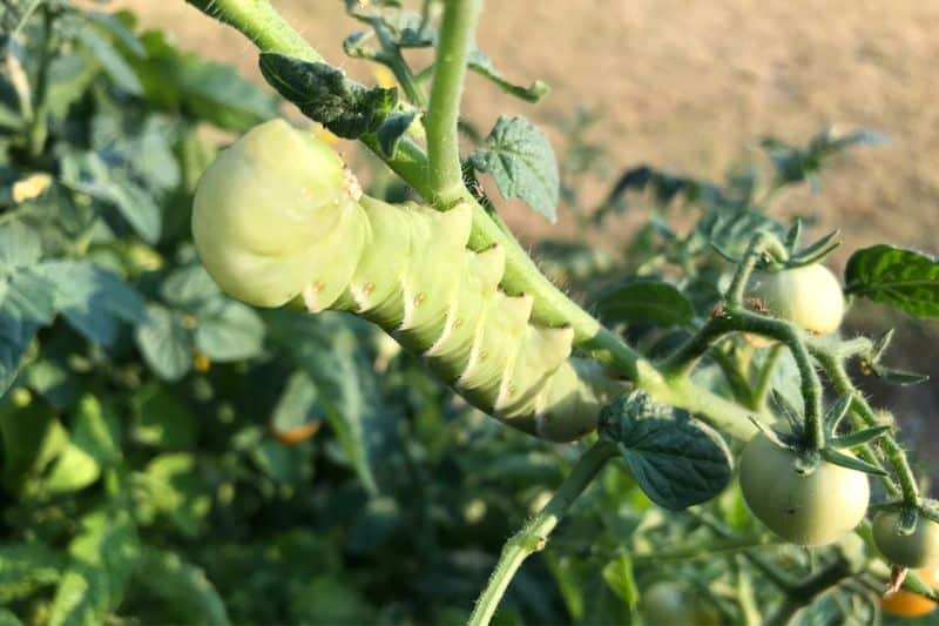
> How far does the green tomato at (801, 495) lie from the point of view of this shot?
about 241 millimetres
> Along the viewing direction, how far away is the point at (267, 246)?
about 221 millimetres
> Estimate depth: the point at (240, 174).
about 216 millimetres
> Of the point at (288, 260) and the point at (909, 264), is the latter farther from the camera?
yes
